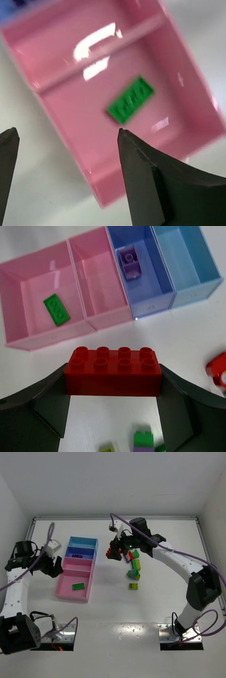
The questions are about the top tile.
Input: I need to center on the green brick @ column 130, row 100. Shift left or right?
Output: Right, that's it.
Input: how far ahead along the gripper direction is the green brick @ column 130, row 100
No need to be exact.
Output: Looks like 12cm.
